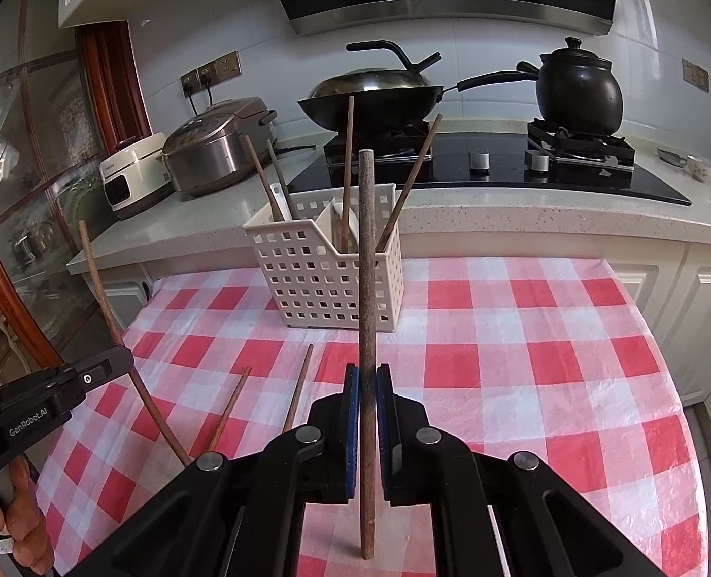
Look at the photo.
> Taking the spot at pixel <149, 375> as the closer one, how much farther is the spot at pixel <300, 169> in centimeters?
Along the optical axis, the spot at pixel <300, 169> lies beyond the spot at pixel <149, 375> by 32.6 centimetres.
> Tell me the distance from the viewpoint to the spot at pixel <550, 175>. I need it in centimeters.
The camera is separated from the spot at pixel <550, 175> by 42.4 centimetres.
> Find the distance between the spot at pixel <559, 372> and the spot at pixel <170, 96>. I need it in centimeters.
Going straight from the spot at pixel <559, 372> to the spot at pixel <170, 96> covers 139.1 centimetres.
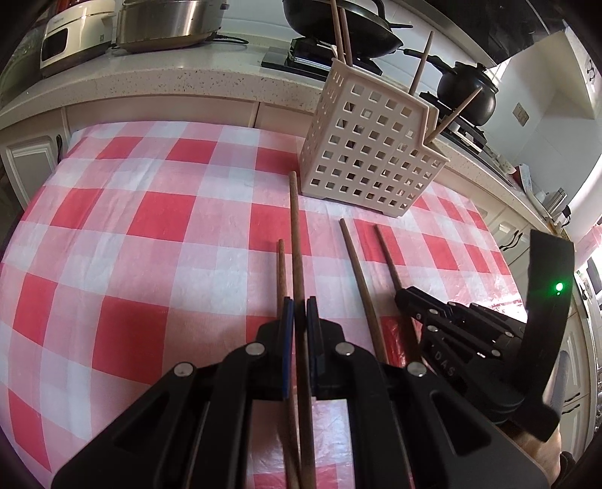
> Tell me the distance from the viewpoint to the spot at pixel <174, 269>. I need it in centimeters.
The camera is separated from the spot at pixel <174, 269> by 16.0 centimetres.
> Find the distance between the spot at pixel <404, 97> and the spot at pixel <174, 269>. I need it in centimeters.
Going straight from the spot at pixel <404, 97> to the spot at pixel <174, 269> covers 24.1 centimetres.
